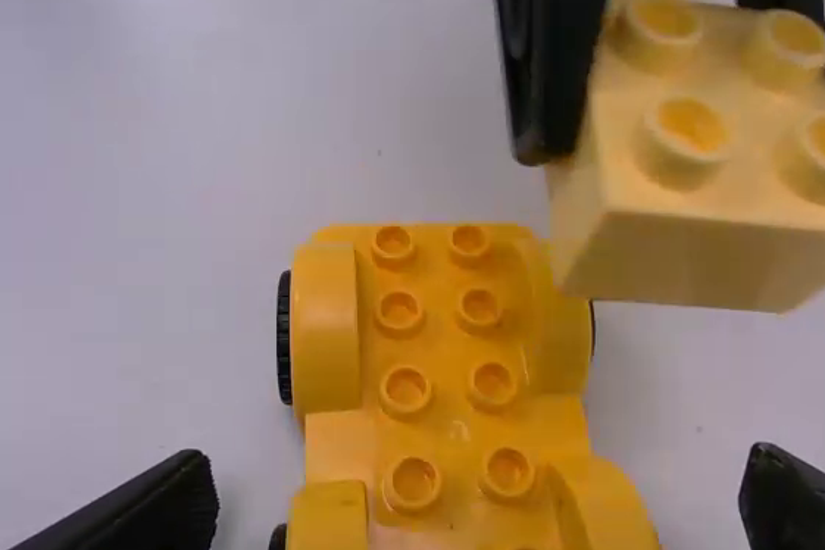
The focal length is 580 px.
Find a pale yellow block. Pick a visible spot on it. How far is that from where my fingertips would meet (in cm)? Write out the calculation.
Where the fingertips would meet: at (476, 480), depth ~ 9.5 cm
Pale yellow block: at (721, 258), depth ~ 6.3 cm
Forward = object depth - fingertip depth = 6.3 - 9.5 = -3.2 cm
Right of the fingertips ~ 2.6 cm
Down from the fingertips ~ -3.6 cm
Total distance = sqrt(forward**2 + right**2 + down**2) = sqrt((-3.2)**2 + 2.6**2 + (-3.6)**2) = 5.5 cm
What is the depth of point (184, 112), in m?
0.16
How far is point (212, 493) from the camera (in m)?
0.10
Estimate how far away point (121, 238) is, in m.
0.14
